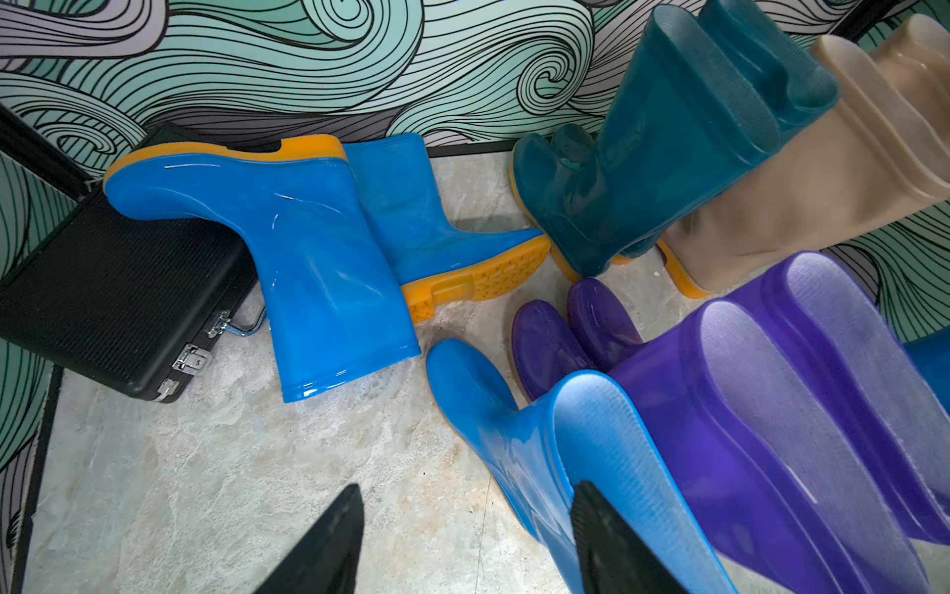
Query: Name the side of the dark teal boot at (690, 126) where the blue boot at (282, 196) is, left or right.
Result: Left
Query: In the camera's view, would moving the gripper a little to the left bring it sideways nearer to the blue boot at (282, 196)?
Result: Yes
